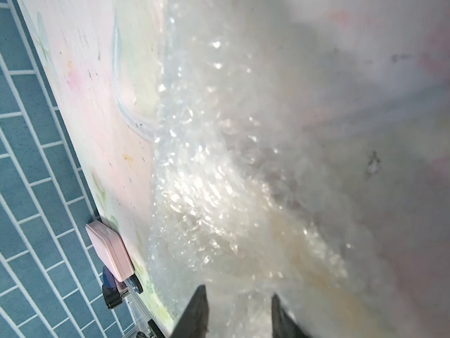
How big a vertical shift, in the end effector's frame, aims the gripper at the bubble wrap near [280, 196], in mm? up by 39
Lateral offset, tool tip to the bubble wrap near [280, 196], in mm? right by 16
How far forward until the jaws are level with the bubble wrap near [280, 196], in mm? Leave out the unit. 13
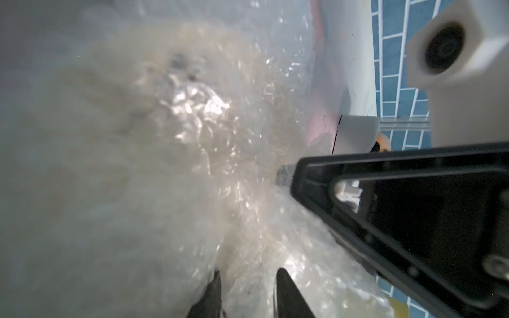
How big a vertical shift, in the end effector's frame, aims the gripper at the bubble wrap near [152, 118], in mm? up by 73
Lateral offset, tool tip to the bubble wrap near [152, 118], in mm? left by 37
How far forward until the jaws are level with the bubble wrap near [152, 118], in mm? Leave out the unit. 5
